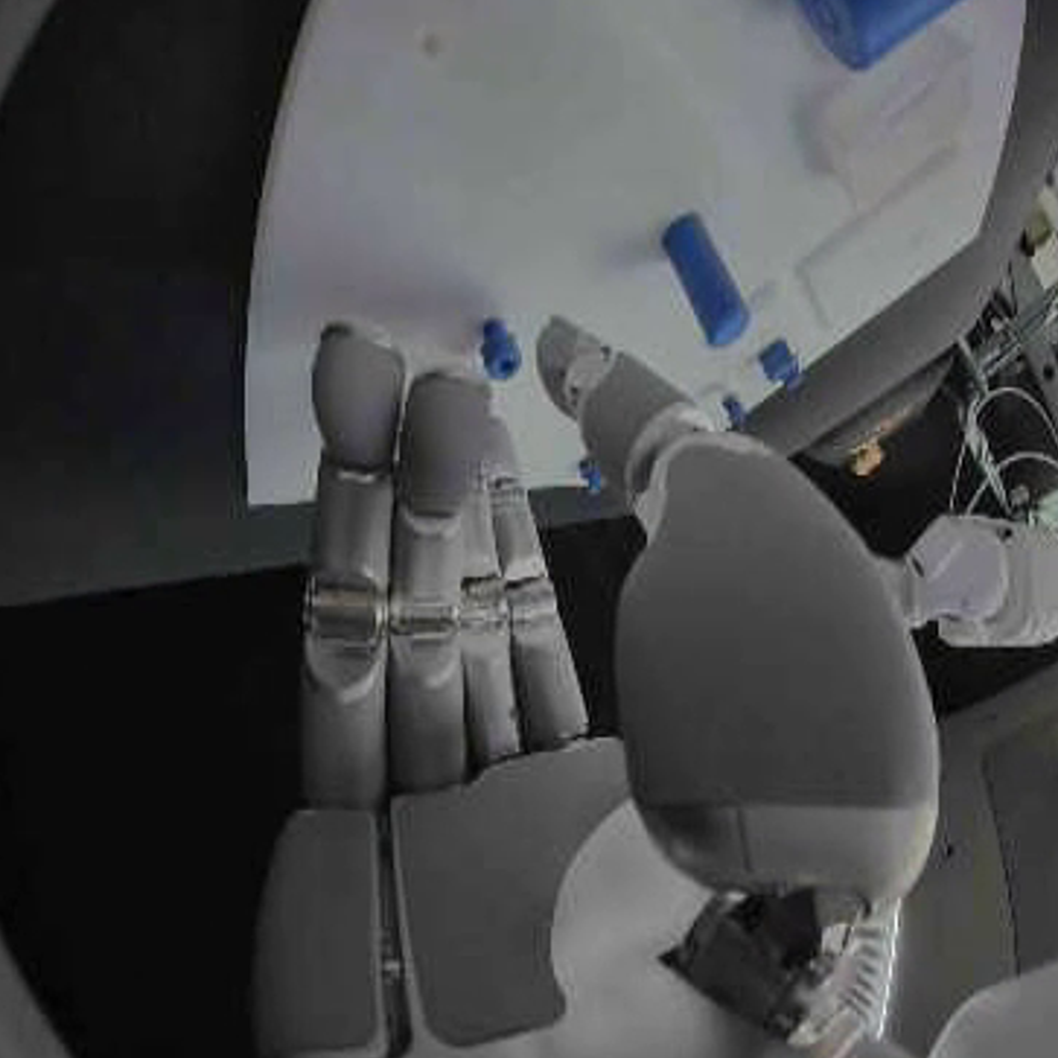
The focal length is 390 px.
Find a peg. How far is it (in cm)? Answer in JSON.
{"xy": [700, 275], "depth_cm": 11.5}
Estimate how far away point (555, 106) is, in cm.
7.9
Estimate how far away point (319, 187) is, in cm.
6.7
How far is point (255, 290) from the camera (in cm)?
7.8
